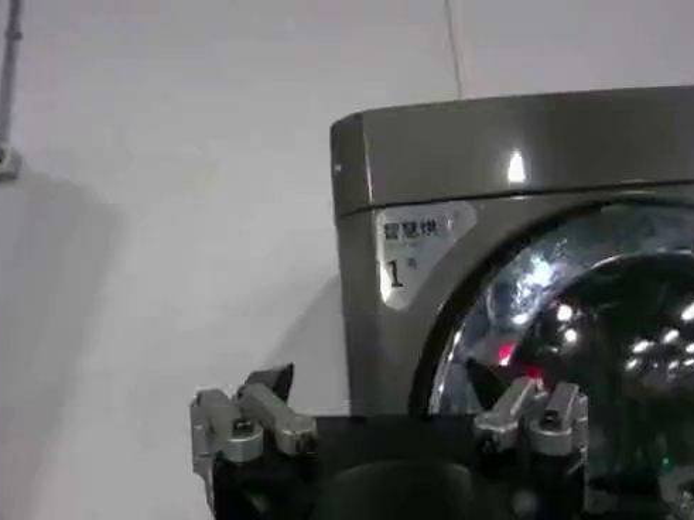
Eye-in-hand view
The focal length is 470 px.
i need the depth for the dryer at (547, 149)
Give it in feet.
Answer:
1.9 ft
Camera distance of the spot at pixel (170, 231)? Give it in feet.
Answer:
5.1 ft
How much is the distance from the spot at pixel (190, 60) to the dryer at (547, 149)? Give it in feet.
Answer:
5.1 ft
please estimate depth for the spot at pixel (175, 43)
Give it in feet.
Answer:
5.8 ft
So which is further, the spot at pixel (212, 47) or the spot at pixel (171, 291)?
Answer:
The spot at pixel (212, 47)
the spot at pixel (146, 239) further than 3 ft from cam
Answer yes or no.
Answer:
Yes
